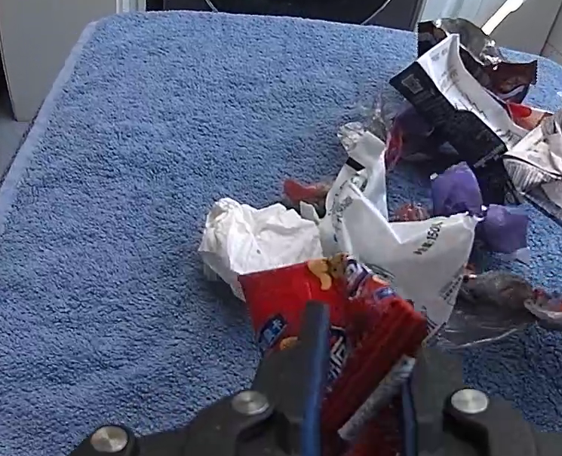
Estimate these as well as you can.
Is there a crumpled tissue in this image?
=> Yes.
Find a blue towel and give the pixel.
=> x=102, y=212
